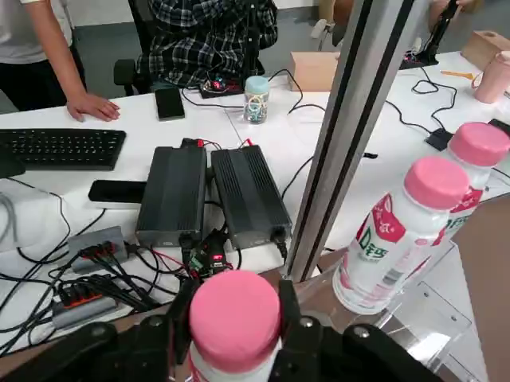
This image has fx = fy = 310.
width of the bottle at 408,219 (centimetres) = 5.5
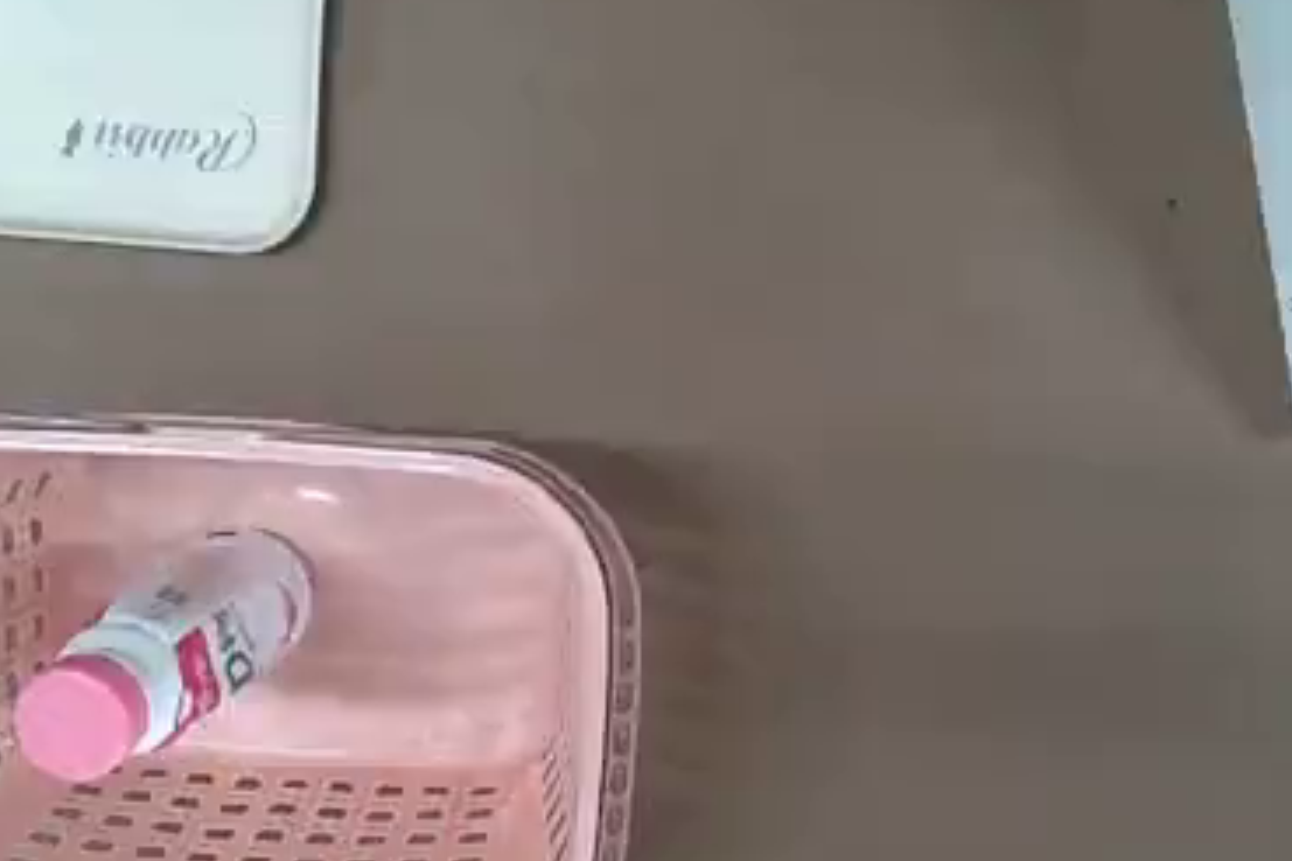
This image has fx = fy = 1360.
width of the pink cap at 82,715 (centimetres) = 4.2
